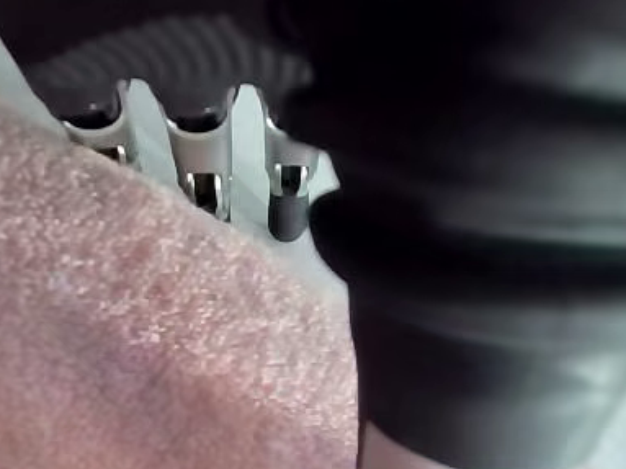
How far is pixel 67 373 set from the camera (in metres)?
0.098

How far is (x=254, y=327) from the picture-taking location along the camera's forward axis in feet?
0.381

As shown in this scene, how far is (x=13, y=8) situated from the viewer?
0.078 m

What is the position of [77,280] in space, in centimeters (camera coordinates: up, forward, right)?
(-1.0, 10.6, -5.2)

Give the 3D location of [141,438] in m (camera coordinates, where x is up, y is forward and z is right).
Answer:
(-0.043, 0.097, -0.036)

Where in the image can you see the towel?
(26, 445)

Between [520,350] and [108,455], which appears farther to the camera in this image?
[108,455]

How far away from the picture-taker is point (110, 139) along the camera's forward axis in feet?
0.414

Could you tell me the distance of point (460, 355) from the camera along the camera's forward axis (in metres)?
0.052

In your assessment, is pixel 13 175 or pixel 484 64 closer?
pixel 484 64

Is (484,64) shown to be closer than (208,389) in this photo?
Yes

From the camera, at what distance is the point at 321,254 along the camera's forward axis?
65 millimetres

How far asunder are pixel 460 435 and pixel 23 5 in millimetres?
85

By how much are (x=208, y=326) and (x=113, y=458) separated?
0.035 m

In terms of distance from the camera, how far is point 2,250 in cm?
10.4

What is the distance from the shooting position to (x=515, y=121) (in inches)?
1.79

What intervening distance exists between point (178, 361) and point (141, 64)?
0.061 m
